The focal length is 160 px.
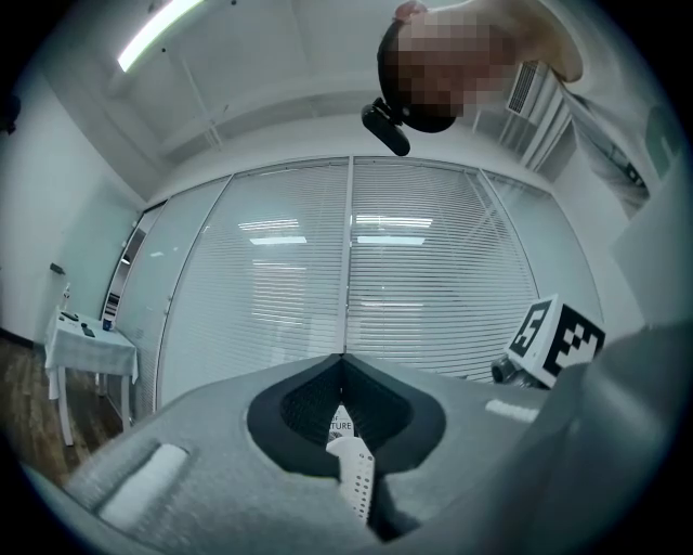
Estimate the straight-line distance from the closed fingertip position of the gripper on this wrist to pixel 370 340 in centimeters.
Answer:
58.3

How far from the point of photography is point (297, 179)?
1.12m

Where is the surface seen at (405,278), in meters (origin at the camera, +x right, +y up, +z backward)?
(0.284, -0.008, -0.748)

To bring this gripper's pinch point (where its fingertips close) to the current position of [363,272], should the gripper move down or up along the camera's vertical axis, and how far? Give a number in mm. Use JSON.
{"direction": "up", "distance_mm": 71}

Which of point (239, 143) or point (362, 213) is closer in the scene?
point (362, 213)

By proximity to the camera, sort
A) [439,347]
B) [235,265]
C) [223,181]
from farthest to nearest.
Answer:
[223,181] > [235,265] > [439,347]

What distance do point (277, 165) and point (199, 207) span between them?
0.82m

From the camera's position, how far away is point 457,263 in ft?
2.49

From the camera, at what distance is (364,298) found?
0.72 m

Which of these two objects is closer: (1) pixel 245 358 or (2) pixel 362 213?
(1) pixel 245 358

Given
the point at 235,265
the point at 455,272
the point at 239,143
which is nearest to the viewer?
the point at 455,272

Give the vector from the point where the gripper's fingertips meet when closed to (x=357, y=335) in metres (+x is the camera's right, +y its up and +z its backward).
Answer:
(0.043, -0.193, -0.546)

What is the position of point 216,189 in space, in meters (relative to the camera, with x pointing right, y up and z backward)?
(-1.251, 0.842, -1.224)

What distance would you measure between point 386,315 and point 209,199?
5.679 ft

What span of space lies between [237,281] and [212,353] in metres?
0.40

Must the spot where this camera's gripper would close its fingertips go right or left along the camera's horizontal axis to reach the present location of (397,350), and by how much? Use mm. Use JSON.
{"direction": "right", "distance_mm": 206}

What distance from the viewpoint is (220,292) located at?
0.78 m

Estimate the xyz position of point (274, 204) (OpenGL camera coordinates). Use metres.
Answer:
(-0.490, 0.496, -1.022)

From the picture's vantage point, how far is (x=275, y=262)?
0.83 m

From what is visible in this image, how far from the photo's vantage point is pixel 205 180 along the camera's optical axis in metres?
1.32

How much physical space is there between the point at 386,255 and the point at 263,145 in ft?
6.28

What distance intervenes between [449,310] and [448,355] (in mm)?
198

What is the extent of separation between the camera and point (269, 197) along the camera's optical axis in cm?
106.1

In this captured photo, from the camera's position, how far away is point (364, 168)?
3.698 ft

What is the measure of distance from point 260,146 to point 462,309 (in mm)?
2383

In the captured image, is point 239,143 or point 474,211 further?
point 239,143

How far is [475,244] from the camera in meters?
0.80
